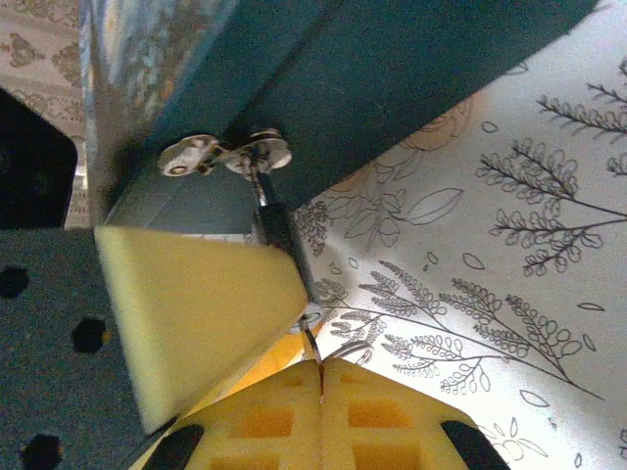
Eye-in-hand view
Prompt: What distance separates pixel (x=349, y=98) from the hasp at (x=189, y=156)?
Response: approx. 0.043 meters

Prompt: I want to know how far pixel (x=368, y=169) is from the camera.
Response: approx. 0.138 meters

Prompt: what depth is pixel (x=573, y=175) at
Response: approx. 0.088 meters

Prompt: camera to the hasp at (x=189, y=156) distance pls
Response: approx. 0.097 meters

